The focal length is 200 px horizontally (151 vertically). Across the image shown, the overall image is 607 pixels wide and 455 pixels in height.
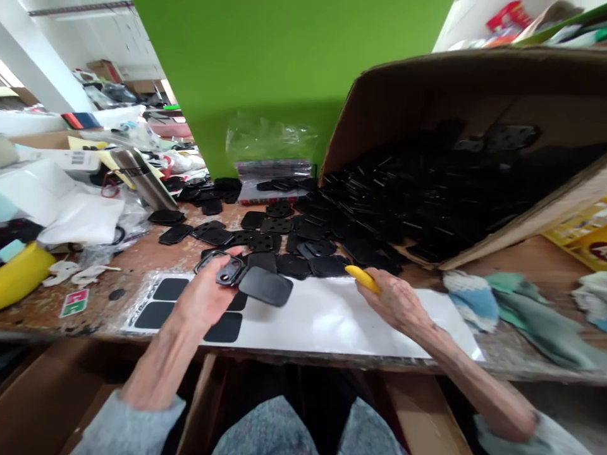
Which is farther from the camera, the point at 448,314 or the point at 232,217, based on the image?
the point at 232,217

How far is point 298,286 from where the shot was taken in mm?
380

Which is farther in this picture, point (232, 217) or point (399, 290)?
point (232, 217)

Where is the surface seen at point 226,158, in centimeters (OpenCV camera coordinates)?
(-23.8, -28.6, 58.8)

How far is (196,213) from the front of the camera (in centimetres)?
57.2

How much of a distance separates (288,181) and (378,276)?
0.456 metres

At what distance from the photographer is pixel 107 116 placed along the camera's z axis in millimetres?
1185

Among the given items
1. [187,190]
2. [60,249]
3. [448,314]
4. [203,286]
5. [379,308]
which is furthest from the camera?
[187,190]

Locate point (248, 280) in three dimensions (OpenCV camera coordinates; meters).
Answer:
(-0.081, 0.104, 0.285)

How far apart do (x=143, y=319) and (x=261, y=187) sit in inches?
20.26

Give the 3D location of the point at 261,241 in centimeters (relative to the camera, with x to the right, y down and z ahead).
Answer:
(-10.1, 4.4, 45.8)

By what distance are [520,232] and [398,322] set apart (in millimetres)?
235

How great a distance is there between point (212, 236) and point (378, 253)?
15.48 inches

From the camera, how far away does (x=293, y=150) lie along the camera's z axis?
0.599 metres

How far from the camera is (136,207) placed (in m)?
0.532

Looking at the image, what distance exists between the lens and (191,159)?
2.686ft

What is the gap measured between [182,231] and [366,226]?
0.461 m

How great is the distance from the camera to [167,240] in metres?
0.468

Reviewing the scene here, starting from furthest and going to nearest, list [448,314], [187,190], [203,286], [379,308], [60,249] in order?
[187,190] > [60,249] > [448,314] > [379,308] > [203,286]

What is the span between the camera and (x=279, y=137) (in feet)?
1.840

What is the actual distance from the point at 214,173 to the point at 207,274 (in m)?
0.554

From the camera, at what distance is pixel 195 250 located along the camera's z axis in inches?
17.66
